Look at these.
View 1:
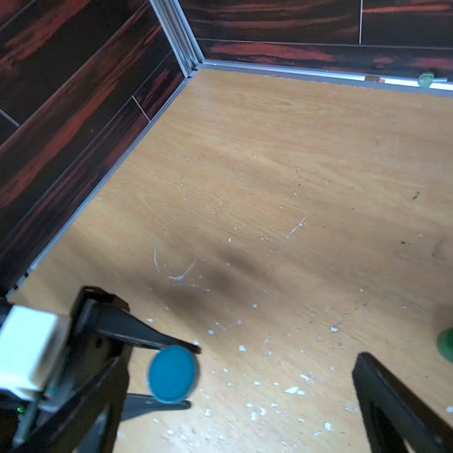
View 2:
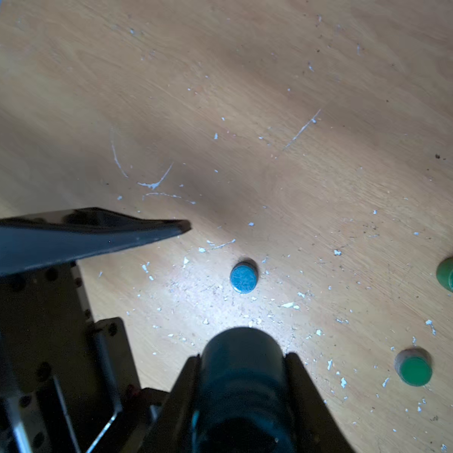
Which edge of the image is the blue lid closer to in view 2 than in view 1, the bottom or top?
top
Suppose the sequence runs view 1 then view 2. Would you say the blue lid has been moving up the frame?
yes
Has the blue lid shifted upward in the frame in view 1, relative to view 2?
no
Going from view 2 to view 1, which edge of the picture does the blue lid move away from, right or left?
right
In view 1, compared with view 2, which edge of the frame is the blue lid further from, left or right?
right
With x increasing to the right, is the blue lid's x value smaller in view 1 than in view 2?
yes
